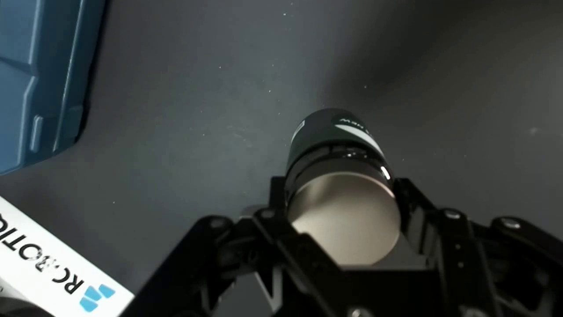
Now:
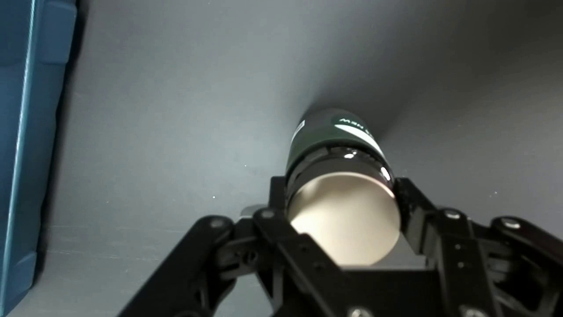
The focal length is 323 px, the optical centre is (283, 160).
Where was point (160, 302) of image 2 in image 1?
on the gripper
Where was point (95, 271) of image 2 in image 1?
[125, 130]
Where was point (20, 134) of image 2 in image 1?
out of view
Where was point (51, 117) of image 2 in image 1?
out of view
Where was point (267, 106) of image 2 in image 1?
out of view
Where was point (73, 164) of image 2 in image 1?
[114, 36]
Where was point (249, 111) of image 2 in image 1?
out of view
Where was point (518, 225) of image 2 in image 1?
on the gripper
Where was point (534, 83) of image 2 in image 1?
out of view
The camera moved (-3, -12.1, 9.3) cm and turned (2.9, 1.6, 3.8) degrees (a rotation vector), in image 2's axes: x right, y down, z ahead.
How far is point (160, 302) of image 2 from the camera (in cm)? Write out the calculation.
In image 1: it moves with the camera, so can't triangulate
Estimated depth ≈ 8.1 cm
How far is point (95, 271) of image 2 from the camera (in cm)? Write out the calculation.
In image 1: (125, 130)
Lens distortion: small
With the camera's turn undone = (125, 130) rotated by (-2.9, -1.6, -3.8) degrees = (113, 157)
Shift in y = 157 − 271 = -114 px
Pixels from centre = 157 − 160 = -3 px
Depth = (focal length × move down − pixels from centre × move ahead) ÷ shift = (323 × (-12.1) − (-3) × 9.3) ÷ (-114) = (-3908.3 − (-27.9)) ÷ (-114) = -3880.4 ÷ (-114) = 34.0 cm
